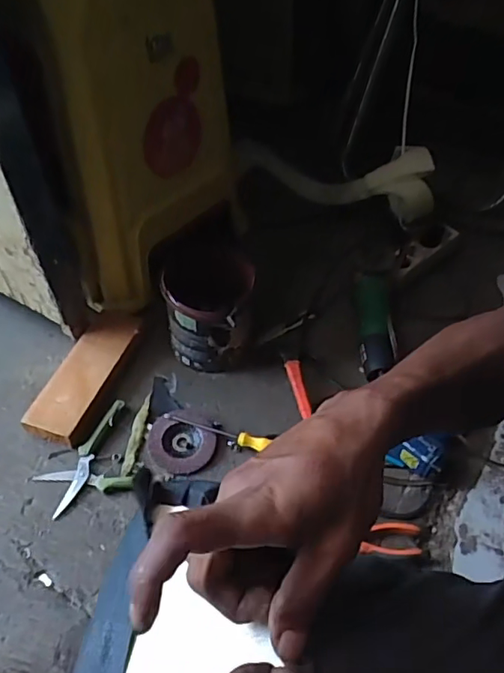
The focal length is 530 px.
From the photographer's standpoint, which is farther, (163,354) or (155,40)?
(163,354)

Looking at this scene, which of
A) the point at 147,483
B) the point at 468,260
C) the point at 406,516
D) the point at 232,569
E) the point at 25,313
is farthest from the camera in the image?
the point at 468,260

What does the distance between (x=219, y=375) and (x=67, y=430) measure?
24.5 centimetres

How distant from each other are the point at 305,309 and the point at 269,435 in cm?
26.7

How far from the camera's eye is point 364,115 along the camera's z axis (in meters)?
1.214

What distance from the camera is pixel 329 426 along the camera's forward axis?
0.295 m

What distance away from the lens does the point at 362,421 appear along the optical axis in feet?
0.973

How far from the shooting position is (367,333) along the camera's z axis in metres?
0.892

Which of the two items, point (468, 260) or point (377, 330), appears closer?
point (377, 330)

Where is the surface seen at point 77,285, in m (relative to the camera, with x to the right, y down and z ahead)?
(-0.277, -0.081, 0.857)

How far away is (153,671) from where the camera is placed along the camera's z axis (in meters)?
0.296

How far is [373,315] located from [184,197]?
1.241ft

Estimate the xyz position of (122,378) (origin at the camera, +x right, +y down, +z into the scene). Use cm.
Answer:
(-19.7, 6.5, 81.2)

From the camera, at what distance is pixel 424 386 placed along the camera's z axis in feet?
1.071

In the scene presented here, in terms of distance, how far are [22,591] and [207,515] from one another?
0.515 metres

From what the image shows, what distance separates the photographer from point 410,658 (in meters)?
0.290

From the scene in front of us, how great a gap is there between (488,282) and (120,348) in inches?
28.44

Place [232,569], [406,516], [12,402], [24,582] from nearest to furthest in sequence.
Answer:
1. [232,569]
2. [24,582]
3. [406,516]
4. [12,402]

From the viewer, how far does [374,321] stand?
0.922 metres

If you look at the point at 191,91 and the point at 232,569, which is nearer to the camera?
the point at 232,569

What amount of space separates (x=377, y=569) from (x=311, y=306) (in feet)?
2.029

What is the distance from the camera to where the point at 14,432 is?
0.773m

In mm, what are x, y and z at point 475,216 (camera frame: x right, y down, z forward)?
(488, -260, 1161)
